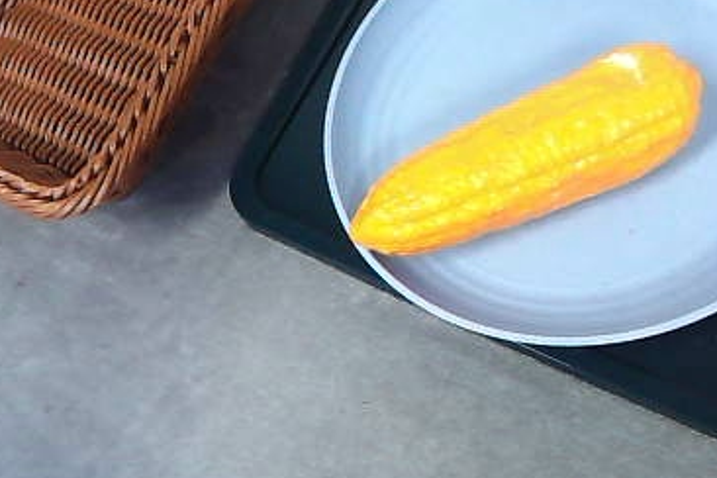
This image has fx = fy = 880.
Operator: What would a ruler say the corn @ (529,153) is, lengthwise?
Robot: 13.5 centimetres
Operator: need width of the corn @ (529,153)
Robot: 4.5 centimetres
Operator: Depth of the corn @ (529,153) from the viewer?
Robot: 32.6 centimetres
